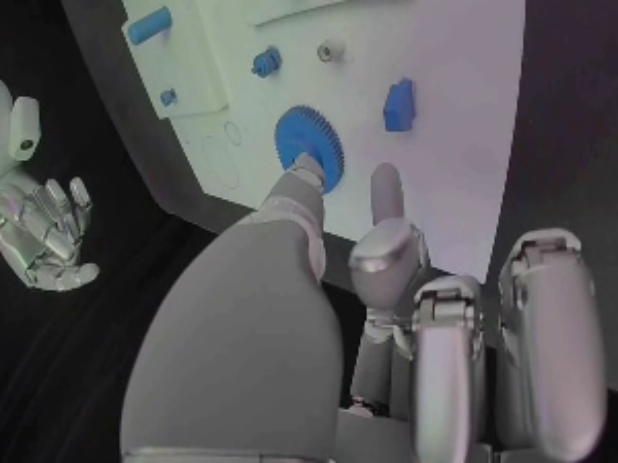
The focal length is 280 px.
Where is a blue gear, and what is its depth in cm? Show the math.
Location: (301, 128)
Opposite edges: (276, 124), (343, 165)
Apparent span = √((343 − 276)² + (165 − 124)²) = 79 px
Real span ≈ 5.8 cm
Depth = focal length × real span / apparent span = 280 × 5.8 / 79 = 20.6 cm
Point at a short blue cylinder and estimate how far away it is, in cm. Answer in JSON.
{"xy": [161, 19], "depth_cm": 17.4}
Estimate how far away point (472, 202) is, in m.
0.178
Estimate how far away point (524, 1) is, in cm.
9.3
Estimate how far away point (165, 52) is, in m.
0.215
